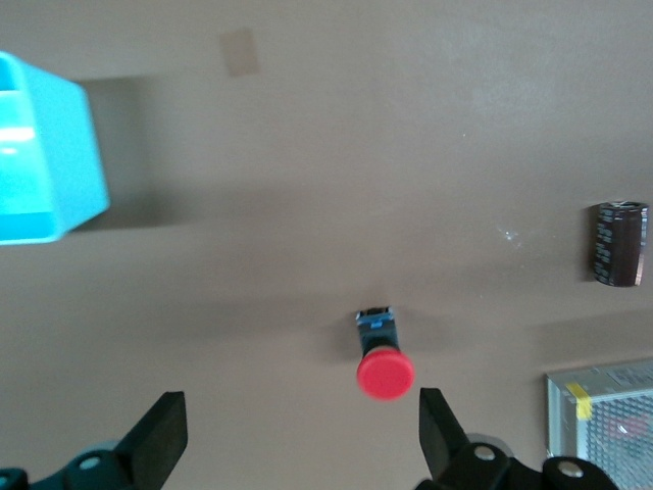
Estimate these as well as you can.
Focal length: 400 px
To reach the red button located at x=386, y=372, the cyan box located at x=53, y=186 would have to move horizontally in the image, toward the right.
For the red button versus the cyan box located at x=53, y=186 in the camera frame, the vertical direction is down.
